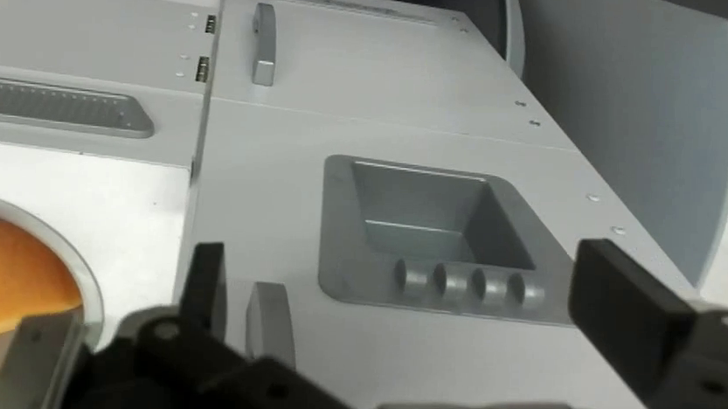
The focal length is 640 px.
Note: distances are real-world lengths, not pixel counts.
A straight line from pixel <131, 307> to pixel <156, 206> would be 74 millimeters long.
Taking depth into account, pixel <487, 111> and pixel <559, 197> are 106 millimeters apart.
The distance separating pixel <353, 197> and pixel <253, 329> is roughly 126 millimeters.
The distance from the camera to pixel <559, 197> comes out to 401 millimeters.
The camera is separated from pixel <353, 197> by 339 millimeters.
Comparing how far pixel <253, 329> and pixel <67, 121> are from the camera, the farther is pixel <67, 121>.
